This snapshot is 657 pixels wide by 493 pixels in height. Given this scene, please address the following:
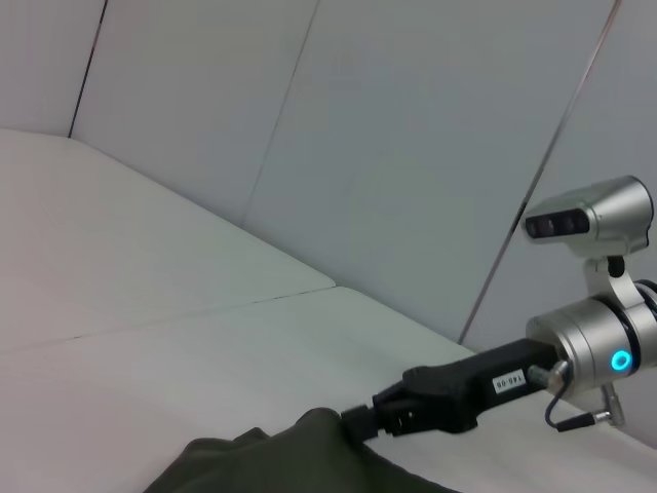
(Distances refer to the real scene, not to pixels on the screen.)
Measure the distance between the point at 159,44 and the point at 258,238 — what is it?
14.38 inches

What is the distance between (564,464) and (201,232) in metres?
0.535

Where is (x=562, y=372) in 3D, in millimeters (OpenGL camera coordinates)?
(165, -83, -433)

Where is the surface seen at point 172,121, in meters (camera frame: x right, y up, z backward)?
(-0.244, 0.212, -1.027)

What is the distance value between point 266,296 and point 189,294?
10.9 cm

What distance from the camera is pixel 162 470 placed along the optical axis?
14.58 inches

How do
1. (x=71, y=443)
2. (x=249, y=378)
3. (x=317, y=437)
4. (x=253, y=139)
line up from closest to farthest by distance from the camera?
(x=71, y=443) → (x=317, y=437) → (x=249, y=378) → (x=253, y=139)

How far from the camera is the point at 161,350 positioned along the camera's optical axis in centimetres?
50.8

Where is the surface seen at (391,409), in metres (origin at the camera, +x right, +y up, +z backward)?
(0.048, -0.110, -0.435)

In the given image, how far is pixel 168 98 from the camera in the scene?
1.027m

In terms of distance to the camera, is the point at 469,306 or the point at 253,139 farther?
the point at 253,139

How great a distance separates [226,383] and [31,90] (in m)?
0.733

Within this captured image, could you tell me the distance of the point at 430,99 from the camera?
2.748 ft

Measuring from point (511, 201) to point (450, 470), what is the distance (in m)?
0.404

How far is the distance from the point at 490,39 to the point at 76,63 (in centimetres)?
67.7

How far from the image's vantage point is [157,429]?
0.407 m

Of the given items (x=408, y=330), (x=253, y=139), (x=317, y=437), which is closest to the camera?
(x=317, y=437)

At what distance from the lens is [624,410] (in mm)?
753

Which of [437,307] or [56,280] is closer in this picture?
[56,280]

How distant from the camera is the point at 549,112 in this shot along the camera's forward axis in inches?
30.43

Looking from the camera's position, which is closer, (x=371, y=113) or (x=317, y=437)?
(x=317, y=437)

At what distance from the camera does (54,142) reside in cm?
104.0

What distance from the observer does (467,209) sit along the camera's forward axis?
0.824m
